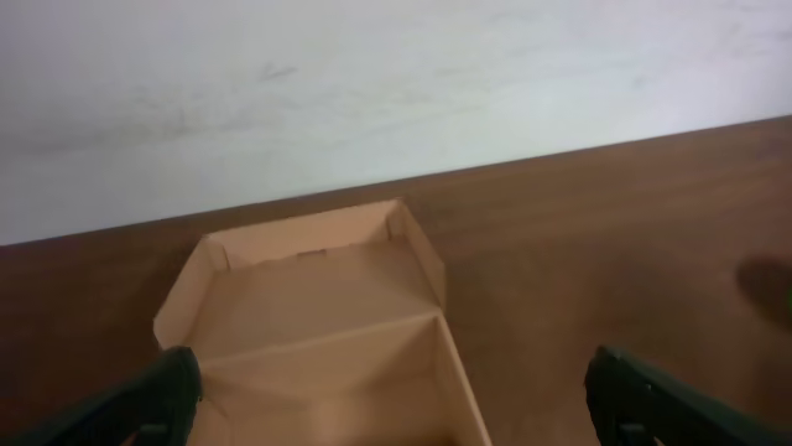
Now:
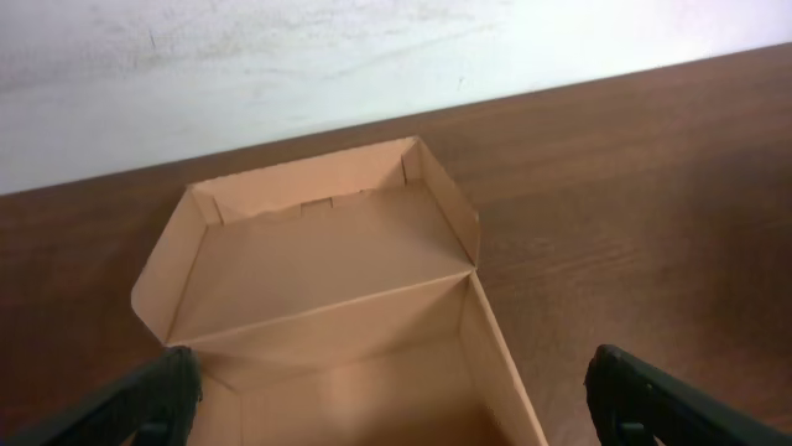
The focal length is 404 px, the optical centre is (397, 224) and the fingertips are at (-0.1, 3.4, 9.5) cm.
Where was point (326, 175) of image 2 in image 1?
[320, 230]
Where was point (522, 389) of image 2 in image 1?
[479, 417]
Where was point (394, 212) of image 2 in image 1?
[378, 263]
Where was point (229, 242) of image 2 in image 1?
[235, 285]
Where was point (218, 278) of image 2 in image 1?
[223, 314]
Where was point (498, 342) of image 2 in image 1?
[458, 373]
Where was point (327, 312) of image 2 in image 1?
[316, 344]
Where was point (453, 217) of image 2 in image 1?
[427, 268]
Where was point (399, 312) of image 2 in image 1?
[378, 350]
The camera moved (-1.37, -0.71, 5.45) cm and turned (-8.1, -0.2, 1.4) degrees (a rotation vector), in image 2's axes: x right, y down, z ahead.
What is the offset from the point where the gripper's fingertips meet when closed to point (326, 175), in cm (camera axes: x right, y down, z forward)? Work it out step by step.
Match in image 1: (320, 230)
Lens distortion: small
Corrected for the turn = (320, 230) rotated by (8.1, 0.2, -1.4) degrees = (320, 175)
Shift in x = 320 - 326 = -6 px, too small to triangulate
Estimated depth ≈ 34.1 cm
Right of the camera = (x - centre x) · depth / focal length = (326 - 397) · 34.1 / 404 = -6.0 cm
Down from the camera = (y - centre y) · depth / focal length = (175 - 224) · 34.1 / 404 = -4.1 cm
From the fingertips = (right, down, depth) - fingertips = (-6.0, -4.1, 34.1) - (-0.1, 3.4, 9.5) = (-5.9, -7.5, 24.6) cm
Between the fingers? no
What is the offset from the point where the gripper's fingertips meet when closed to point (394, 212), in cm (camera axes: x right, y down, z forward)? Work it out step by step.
Match in image 1: (378, 263)
Lens distortion: small
Corrected for the turn = (378, 263) rotated by (8.1, 0.2, -1.4) degrees = (380, 206)
Shift in x = 380 - 394 = -14 px
Pixels from centre = 380 - 397 = -17 px
Depth = (focal length · move right - pixels from centre · move ahead) / shift = (404 · (-1.37) - (-17) · 5.45) / (-14) = (-553.48 - (-92.65)) / (-14) = -460.83 / (-14) = 32.9 cm
Right of the camera = (x - centre x) · depth / focal length = (394 - 397) · 32.9 / 404 = -0.2 cm
Down from the camera = (y - centre y) · depth / focal length = (212 - 224) · 32.9 / 404 = -1.0 cm
From the fingertips = (right, down, depth) - fingertips = (-0.2, -1.0, 32.9) - (-0.1, 3.4, 9.5) = (-0.1, -4.4, 23.4) cm
Between the fingers? no
